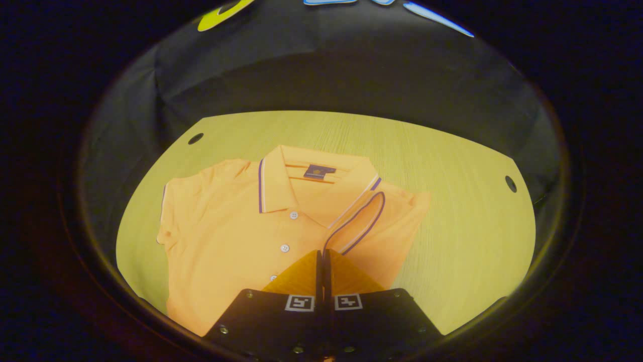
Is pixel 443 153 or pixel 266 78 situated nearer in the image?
pixel 443 153

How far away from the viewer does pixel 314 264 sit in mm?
112

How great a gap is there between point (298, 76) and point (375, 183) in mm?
331

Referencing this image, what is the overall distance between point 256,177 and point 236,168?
0.156 feet

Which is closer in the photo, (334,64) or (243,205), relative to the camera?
(243,205)

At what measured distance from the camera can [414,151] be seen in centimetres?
26.8

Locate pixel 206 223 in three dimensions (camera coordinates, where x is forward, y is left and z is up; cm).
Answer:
(18.0, 16.5, -6.2)

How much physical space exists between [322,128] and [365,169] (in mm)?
158

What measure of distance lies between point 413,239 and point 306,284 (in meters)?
0.139

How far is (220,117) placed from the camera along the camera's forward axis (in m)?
0.432

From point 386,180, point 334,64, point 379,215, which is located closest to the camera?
point 379,215

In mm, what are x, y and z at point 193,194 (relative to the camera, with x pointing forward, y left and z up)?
(217, 227, -20)

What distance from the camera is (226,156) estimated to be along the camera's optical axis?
0.280m

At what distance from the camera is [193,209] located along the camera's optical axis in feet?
0.646

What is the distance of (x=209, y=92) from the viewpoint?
35.9cm

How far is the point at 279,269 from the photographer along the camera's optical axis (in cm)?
14.2

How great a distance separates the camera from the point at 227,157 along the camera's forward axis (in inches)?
10.90

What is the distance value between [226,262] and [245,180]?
137 mm

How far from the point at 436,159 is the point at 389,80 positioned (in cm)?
21.6

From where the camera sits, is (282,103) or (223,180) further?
(282,103)

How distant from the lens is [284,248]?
0.524ft

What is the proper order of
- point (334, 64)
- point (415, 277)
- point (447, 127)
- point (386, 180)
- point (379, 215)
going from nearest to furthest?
point (415, 277)
point (379, 215)
point (386, 180)
point (334, 64)
point (447, 127)

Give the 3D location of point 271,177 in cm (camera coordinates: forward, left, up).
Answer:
(22.2, 7.3, 1.3)
